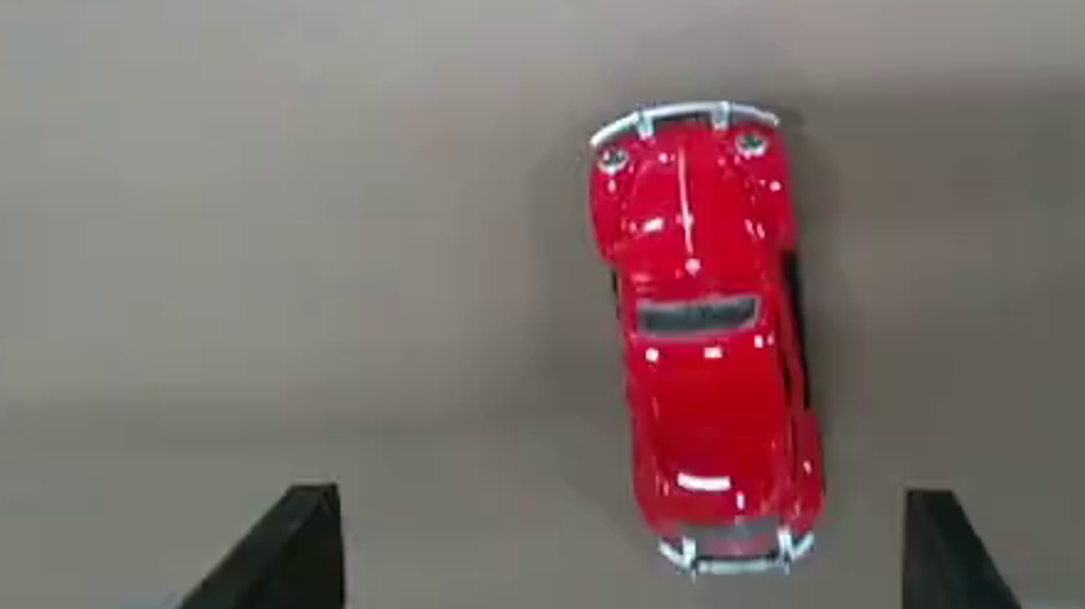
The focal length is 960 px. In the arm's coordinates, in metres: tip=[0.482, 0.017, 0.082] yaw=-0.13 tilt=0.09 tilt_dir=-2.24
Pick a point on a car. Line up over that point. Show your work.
Car: at (704, 334)
Going straight down, the gripper lands at: (656, 385)
Error right in the image ≈ 0.011 m
Error up in the image ≈ 0.011 m
Image right, in the arm's axes = (cos(yaw), sin(yaw)) = (cos(-0.13), sin(-0.13)) = (0.992, -0.130)
Image up, in the arm's axes = (-sin(yaw), cos(yaw)) = (0.130, 0.992)
Move = error right × image right + error up × image up = 0.011 × (0.992, -0.130) + 0.011 × (0.130, 0.992) = (0.012, 0.009) m
Goal = tip + move = (0.482, 0.017) + (0.012, 0.009) = (0.494, 0.026) m
Length of the move = √(0.012² + 0.009²) = 0.015 m
Lined up before the move (within 0.02 m)? 0.015 < 0.02, so yes
